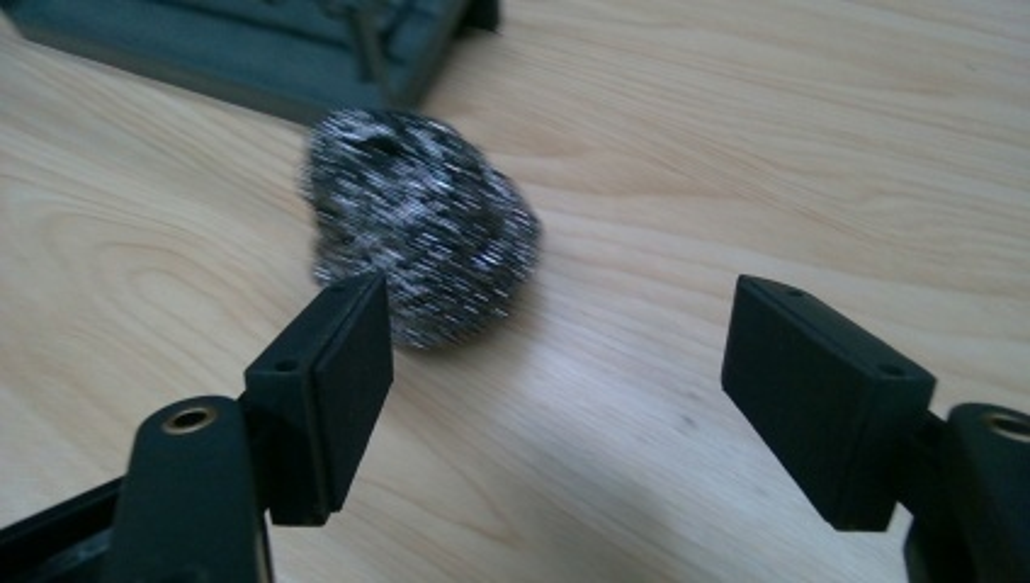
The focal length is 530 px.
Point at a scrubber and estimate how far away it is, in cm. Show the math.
Position in the image: (419, 224)
Edge pixels: (309, 149), (513, 302)
Size in pixels = √((513 − 309)² + (302 − 149)²) = 255 px
Actual size ≈ 7.0 cm
Distance from the camera = focal length × actual size / size in pixels = 530 × 7.0 / 255 = 14.5 cm
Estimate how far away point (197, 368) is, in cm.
15.6
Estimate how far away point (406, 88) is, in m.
0.198
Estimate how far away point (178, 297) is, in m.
0.171
